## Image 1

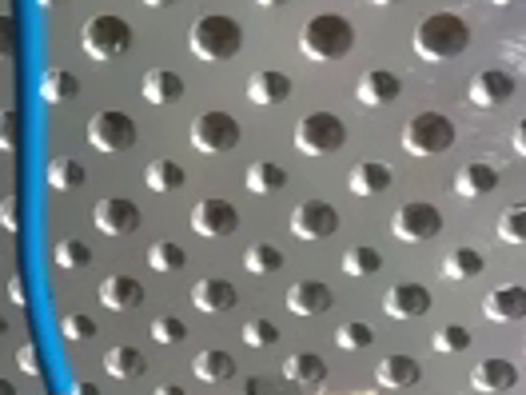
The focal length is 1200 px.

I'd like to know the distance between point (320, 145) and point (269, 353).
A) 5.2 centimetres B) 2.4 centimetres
A

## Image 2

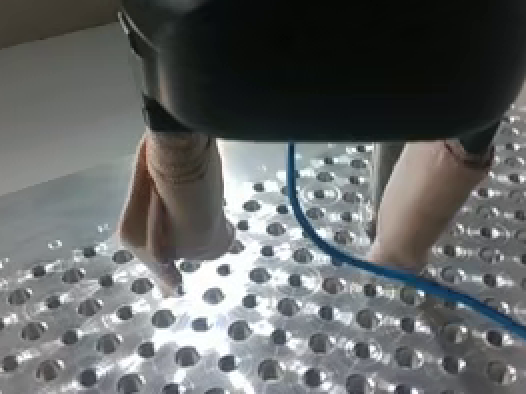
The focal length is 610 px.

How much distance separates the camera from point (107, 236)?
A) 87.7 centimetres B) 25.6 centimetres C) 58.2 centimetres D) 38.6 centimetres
B

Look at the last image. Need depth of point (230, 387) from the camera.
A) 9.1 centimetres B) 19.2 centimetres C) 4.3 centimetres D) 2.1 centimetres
B

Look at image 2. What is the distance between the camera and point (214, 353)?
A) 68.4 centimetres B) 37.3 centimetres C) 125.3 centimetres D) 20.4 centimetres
D

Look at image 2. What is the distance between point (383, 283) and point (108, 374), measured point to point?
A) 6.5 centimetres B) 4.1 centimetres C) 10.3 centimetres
C

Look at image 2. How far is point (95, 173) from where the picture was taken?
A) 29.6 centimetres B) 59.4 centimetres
A

